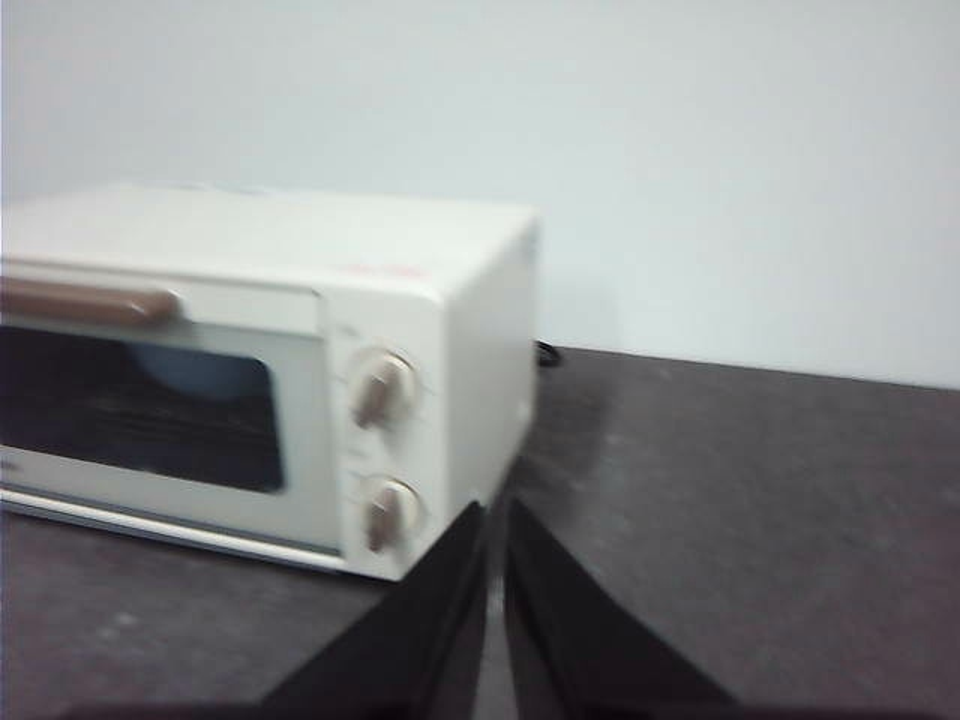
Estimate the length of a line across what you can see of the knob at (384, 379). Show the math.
Physical size ≈ 3.7 cm
Edges: (381, 425), (386, 353)
Size in pixels = √((386 - 381)² + (425 - 353)²) = 72 px
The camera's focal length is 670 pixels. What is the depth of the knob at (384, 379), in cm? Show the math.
Distance from the camera = focal length · physical size / size in pixels = 670 · 3.7 / 72 = 34.4 cm
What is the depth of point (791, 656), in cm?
37.5
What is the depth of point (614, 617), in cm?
8.1
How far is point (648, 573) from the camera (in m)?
0.433
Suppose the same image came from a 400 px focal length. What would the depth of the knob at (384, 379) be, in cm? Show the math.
Distance from the camera = focal length · physical size / size in pixels = 400 · 3.7 / 72 = 20.6 cm
